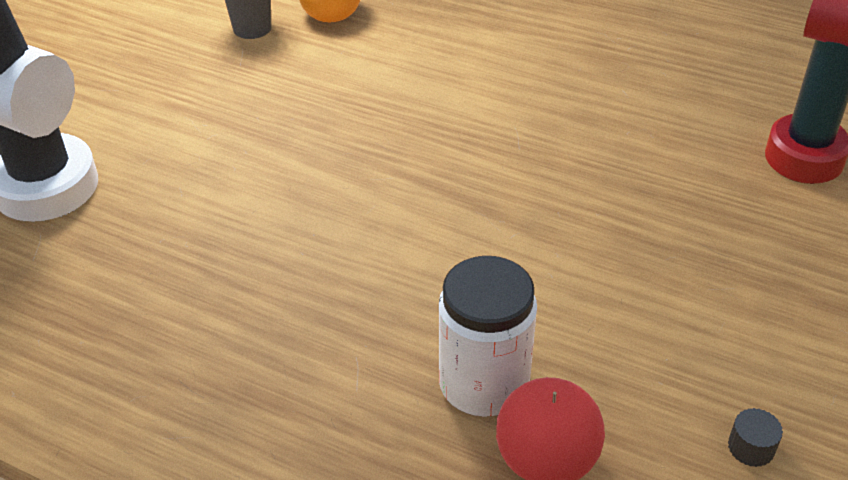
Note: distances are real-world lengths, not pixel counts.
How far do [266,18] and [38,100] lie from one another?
1.159ft

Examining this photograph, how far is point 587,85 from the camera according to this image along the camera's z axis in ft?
3.745

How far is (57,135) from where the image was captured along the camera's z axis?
3.212 feet

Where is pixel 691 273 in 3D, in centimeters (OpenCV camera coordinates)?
(24.3, 3.0, 93.6)

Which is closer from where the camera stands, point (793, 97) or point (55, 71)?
point (55, 71)

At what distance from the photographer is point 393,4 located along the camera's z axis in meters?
1.265

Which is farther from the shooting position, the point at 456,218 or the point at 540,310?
the point at 456,218

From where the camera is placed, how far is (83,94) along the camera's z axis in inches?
44.94

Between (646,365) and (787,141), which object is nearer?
(646,365)

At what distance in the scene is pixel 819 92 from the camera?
96.4 centimetres

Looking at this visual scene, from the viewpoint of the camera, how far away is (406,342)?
88.3 centimetres

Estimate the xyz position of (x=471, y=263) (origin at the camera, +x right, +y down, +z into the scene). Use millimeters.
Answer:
(36, 18, 785)

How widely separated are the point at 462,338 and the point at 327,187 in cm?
31.8

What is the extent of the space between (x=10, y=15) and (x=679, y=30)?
0.736 m

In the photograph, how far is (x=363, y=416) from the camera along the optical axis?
82.9 cm

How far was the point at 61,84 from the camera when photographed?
94.0 centimetres

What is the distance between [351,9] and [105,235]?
415mm
